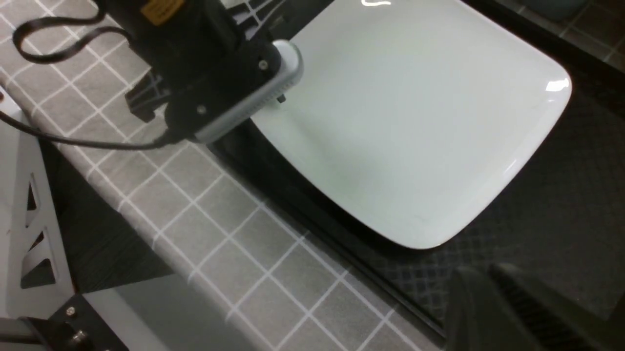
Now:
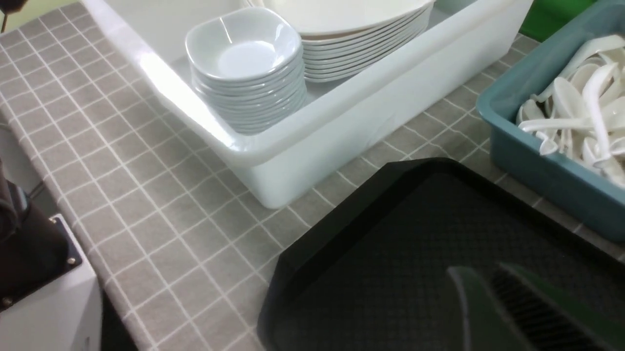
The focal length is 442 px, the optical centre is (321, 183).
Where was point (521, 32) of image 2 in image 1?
out of view
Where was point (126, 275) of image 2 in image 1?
[50, 104]
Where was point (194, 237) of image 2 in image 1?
[117, 59]
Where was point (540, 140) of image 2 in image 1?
out of view
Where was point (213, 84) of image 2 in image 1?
out of view
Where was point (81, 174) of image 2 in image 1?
out of view
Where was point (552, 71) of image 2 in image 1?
out of view
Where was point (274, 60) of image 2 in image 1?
out of view
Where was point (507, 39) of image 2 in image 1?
out of view
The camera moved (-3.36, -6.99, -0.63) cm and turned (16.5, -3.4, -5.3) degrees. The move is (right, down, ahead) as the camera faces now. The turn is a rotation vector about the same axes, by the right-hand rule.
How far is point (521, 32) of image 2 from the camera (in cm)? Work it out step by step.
Same point in image 1: out of view, so can't triangulate
Estimated depth ≈ 69.4 cm
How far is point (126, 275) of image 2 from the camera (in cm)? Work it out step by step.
Same point in image 1: (50, 104)
Lens distortion: small
Corrected for the turn = (50, 104) rotated by (-16.5, 3.4, 5.3) degrees = (91, 210)
Parallax in y = 210 − 275 = -65 px
Pixels from centre = 210 − 183 = 27 px
Depth = (focal length × move down − pixels from centre × move ahead) ÷ parallax = (442 × (-6.99) − 27 × (-0.63)) ÷ (-65) = (-3089.58 − (-17.01)) ÷ (-65) = -3072.57 ÷ (-65) = 47.3 cm
